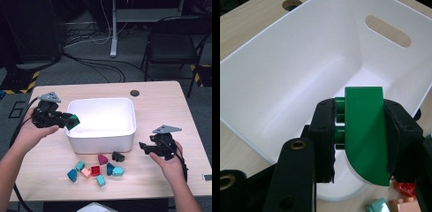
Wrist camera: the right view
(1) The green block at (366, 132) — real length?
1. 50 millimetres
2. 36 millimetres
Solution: 1
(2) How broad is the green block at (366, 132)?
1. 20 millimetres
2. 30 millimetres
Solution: 1
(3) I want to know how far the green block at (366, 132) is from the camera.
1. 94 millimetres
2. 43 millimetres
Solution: 1
